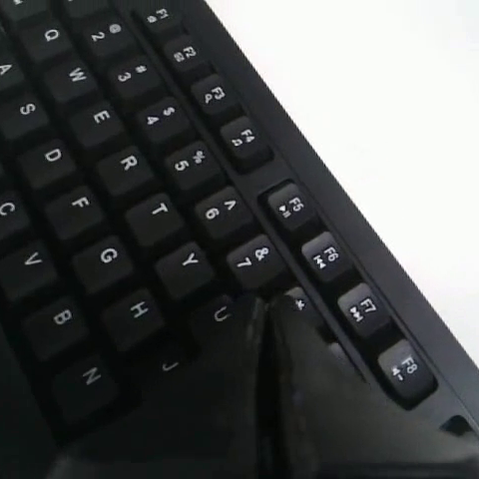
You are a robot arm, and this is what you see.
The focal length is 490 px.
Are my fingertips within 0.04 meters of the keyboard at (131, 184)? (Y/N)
N.

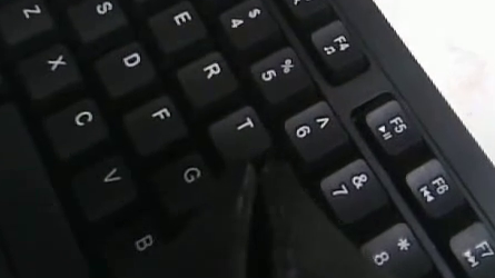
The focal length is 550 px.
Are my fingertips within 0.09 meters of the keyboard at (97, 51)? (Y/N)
Y.

